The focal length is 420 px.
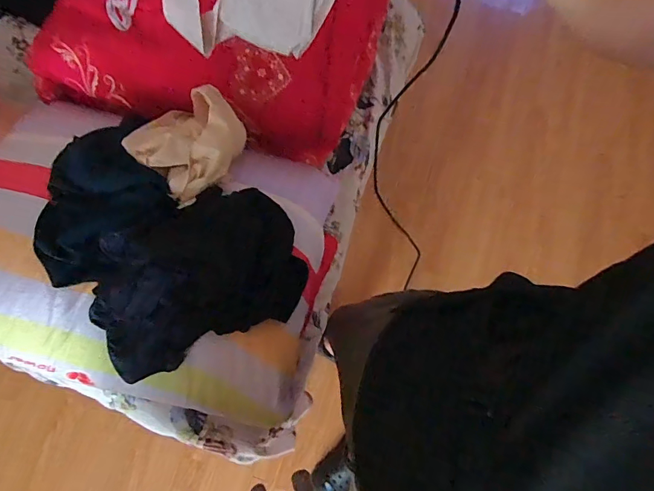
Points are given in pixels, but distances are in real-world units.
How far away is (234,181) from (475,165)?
4.070 ft

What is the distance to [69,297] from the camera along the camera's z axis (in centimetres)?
59.2

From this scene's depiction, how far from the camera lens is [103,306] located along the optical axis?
1.916 feet

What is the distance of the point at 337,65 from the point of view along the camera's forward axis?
35.29 inches

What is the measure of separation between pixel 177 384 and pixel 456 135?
1413mm

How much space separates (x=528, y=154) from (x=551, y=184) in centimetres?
14.9

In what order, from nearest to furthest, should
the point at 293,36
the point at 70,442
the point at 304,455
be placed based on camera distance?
the point at 293,36, the point at 70,442, the point at 304,455

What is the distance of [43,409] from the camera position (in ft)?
3.77

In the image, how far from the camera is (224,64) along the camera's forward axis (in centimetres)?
72.3

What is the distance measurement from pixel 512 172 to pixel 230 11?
1.42m

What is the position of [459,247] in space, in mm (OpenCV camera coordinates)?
(510, 6, 1660)

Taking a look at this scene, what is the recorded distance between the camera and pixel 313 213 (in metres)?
0.77

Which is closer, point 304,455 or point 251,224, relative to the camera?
point 251,224

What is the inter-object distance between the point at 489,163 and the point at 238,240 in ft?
4.43

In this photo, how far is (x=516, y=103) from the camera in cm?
163.5

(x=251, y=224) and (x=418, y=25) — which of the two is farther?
(x=418, y=25)

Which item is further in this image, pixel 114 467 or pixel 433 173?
pixel 433 173

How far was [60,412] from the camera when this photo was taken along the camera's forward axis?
1.17 metres

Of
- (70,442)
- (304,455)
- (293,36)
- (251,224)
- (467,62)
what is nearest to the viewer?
(293,36)

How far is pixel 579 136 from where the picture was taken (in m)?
1.67

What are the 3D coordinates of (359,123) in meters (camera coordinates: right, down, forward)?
(0.082, -0.317, 1.092)

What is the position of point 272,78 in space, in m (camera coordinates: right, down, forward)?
(-0.097, -0.294, 0.726)

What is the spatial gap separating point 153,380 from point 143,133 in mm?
379
